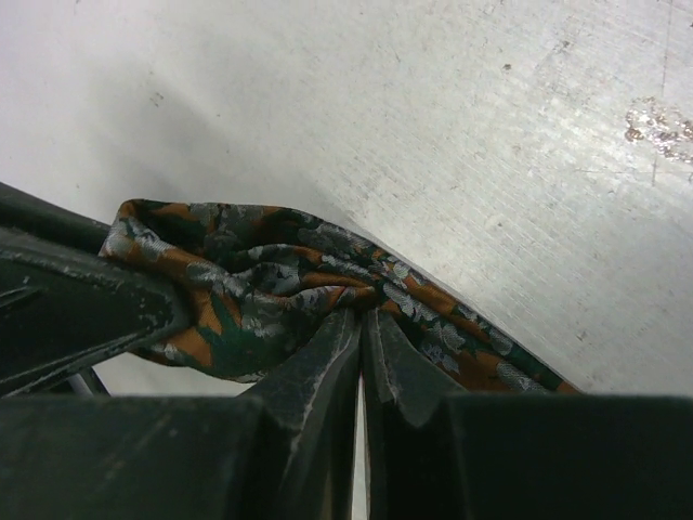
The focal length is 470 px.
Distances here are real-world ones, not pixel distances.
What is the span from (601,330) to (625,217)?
30 millimetres

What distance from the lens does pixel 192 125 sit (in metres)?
0.203

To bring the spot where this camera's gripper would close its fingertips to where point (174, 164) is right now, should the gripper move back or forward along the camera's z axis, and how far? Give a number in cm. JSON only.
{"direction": "forward", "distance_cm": 6.1}

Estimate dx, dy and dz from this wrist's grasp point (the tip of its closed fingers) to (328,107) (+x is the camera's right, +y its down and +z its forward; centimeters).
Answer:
(-1.1, -7.1, 1.5)

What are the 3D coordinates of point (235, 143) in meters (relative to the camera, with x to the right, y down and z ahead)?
(-0.044, -0.046, 0.189)

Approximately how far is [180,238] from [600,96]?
0.392 ft

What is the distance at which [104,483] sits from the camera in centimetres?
3.1

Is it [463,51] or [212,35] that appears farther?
[212,35]

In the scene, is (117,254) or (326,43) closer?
(117,254)

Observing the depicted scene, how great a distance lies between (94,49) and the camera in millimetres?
241

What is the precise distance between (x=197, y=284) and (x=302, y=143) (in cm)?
7.0

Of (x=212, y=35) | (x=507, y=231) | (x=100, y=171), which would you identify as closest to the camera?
(x=507, y=231)

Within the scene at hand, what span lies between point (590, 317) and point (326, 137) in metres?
0.103

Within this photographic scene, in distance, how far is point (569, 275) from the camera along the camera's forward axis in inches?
4.86

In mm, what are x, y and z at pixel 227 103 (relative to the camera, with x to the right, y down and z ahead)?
(-47, -63, 191)

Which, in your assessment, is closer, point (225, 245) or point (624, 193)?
point (624, 193)

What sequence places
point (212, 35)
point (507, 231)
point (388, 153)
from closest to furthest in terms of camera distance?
point (507, 231) < point (388, 153) < point (212, 35)

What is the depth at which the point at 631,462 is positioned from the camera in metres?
0.030

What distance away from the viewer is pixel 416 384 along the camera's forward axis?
0.275ft

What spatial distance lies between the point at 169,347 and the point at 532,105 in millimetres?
122

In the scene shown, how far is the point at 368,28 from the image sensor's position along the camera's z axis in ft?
0.507

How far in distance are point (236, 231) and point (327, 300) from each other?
0.111ft

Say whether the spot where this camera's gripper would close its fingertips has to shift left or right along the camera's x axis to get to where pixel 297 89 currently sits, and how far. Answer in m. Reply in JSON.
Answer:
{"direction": "left", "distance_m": 0.022}

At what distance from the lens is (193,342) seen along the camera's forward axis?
0.133 metres

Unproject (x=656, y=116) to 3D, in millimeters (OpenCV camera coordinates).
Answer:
(77, -35, 111)

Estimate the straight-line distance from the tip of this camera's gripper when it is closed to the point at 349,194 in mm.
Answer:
42

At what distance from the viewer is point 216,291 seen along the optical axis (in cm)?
12.8
